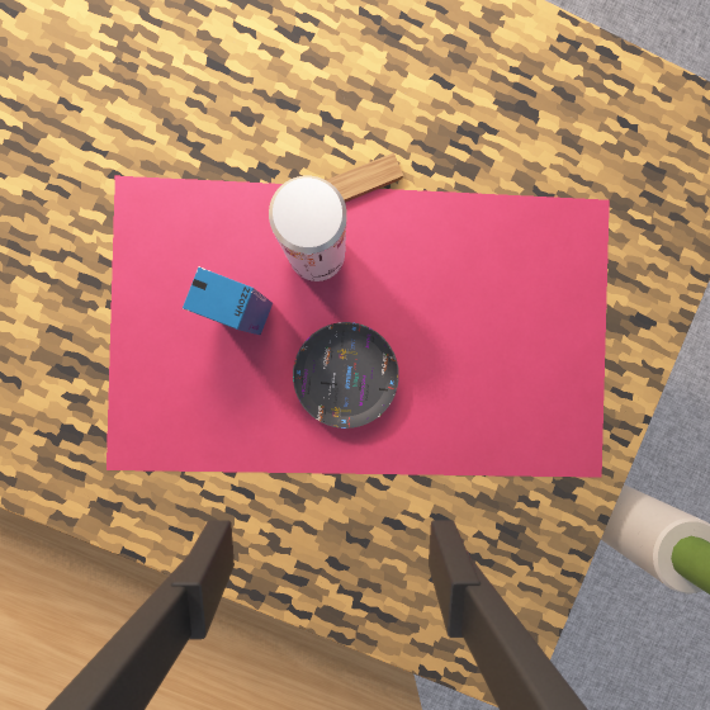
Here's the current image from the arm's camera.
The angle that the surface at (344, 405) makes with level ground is 0 deg.
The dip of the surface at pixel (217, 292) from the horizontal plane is 0 deg.
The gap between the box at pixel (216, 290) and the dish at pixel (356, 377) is 50 mm.
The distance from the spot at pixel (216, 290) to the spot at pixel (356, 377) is 181 mm.
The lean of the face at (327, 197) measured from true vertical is 89 deg.
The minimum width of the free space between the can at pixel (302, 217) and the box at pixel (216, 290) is 44 mm.
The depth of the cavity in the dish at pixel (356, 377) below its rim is 18 mm.
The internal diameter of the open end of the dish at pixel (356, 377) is 117 mm.
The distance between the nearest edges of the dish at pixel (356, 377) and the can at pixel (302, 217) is 53 mm.
